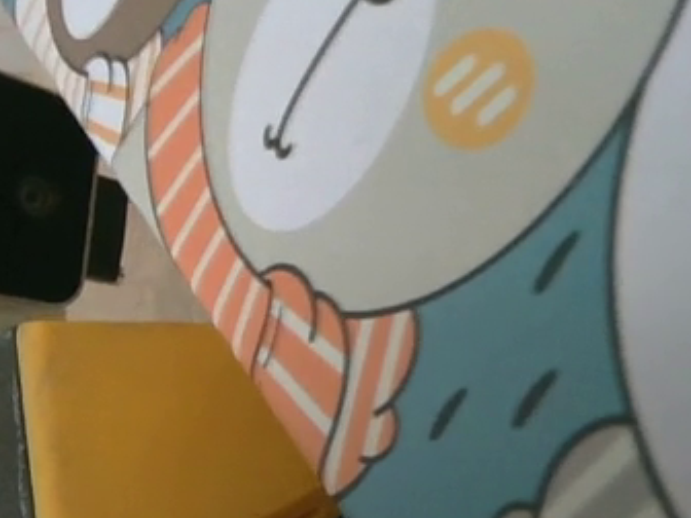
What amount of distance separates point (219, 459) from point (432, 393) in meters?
0.030

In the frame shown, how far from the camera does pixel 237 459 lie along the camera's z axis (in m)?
0.079

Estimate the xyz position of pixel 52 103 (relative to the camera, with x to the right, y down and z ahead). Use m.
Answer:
(-0.057, -0.030, 0.161)

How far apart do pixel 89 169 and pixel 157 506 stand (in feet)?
0.340

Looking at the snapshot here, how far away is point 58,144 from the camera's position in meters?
0.161

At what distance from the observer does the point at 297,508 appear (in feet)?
0.255

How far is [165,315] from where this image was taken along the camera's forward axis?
1.240ft

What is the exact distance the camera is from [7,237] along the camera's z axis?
0.496 ft

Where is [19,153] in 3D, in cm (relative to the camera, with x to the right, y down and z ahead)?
(-6.1, -2.0, 15.4)

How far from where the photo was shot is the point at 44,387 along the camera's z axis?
83mm

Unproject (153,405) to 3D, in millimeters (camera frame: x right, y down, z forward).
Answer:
(-20, 15, 81)

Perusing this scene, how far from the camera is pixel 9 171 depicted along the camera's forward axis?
0.501 feet

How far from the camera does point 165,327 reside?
85 mm

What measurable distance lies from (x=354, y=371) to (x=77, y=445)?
34 millimetres

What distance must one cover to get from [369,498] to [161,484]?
0.027 metres

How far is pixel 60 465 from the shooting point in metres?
0.079
